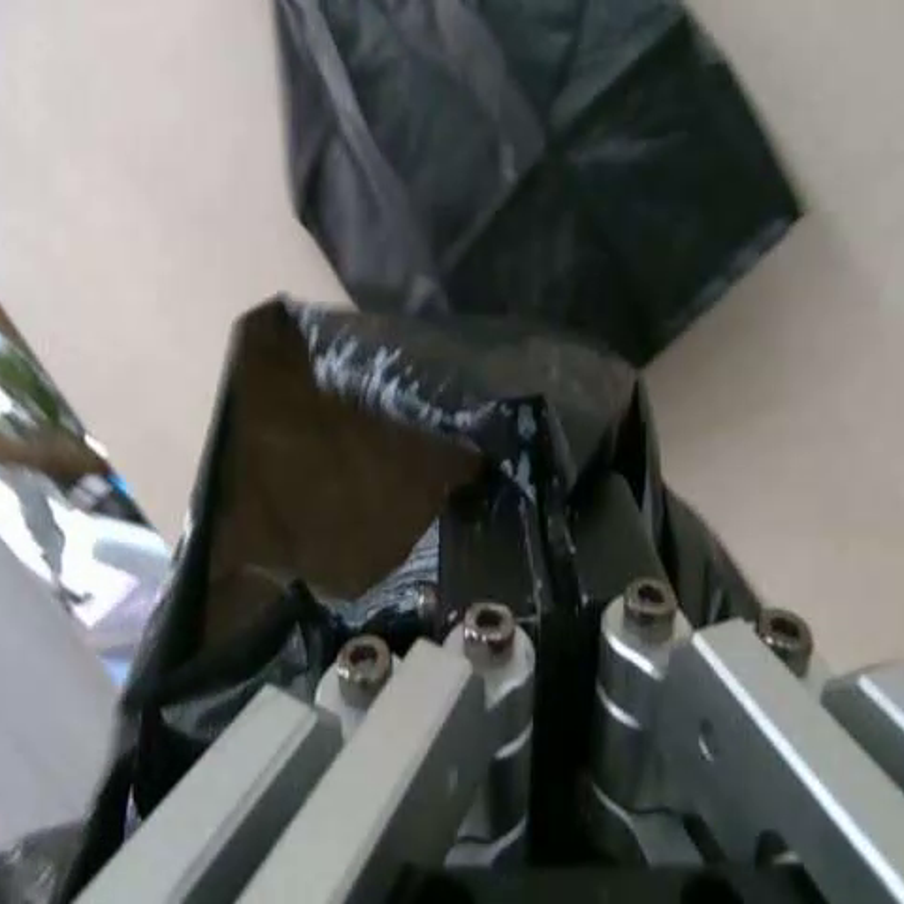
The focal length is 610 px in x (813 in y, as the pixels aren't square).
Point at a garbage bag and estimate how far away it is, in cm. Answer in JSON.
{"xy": [560, 164], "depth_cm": 36.0}
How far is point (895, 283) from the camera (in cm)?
37.7
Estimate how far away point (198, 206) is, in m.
0.556
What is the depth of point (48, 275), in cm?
65.9
